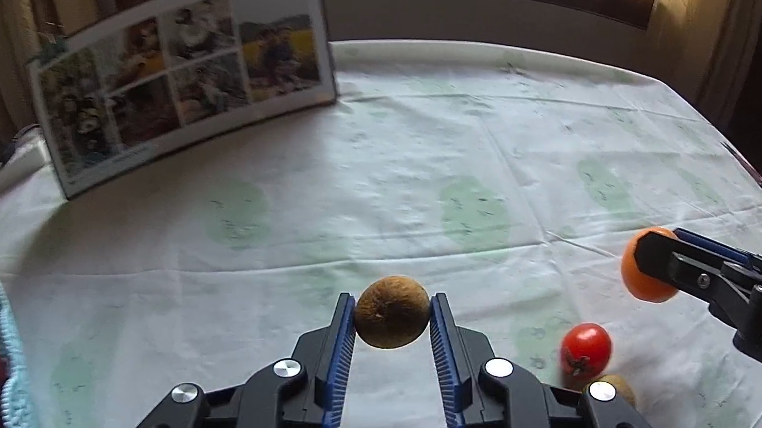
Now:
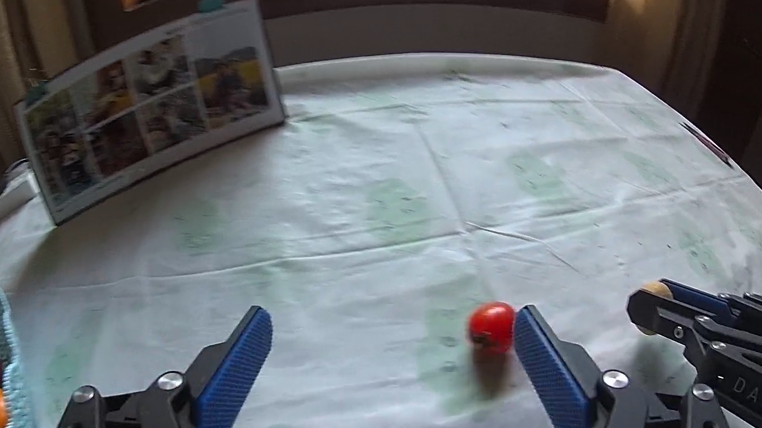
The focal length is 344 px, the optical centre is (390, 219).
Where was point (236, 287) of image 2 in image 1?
[293, 291]
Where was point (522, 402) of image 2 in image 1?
hidden
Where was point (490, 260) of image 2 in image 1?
[573, 275]
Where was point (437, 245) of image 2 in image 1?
[520, 255]
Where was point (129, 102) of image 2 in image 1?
[160, 66]
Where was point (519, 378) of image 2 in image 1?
hidden
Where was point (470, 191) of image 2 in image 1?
[546, 197]
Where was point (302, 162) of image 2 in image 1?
[361, 148]
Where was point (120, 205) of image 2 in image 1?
[143, 182]
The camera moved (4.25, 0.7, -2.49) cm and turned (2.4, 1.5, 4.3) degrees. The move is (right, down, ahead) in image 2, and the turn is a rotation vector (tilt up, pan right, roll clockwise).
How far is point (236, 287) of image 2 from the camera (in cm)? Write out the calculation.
Same point in image 1: (293, 291)
Lens distortion: too large to triangulate
Estimated depth ≈ 19.3 cm
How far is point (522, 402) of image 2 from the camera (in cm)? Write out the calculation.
Same point in image 1: hidden, so can't triangulate
Estimated depth ≈ 14.0 cm
